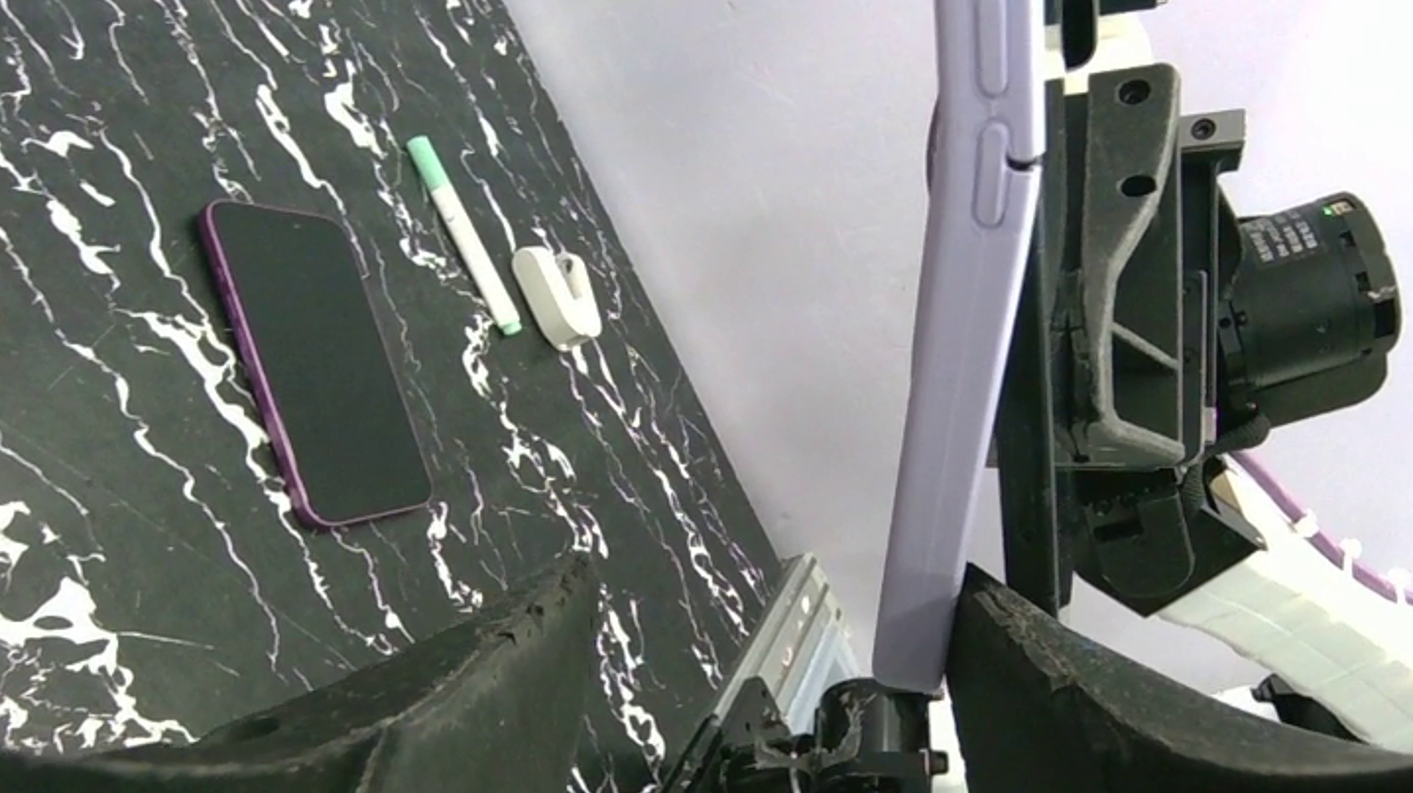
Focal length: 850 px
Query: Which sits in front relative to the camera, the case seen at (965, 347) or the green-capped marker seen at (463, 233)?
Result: The case
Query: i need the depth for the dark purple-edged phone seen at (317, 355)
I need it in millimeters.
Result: 375 mm
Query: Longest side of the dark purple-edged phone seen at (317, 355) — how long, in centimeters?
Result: 14.6 cm
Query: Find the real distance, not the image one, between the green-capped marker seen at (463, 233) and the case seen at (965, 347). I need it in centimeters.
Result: 45.6 cm
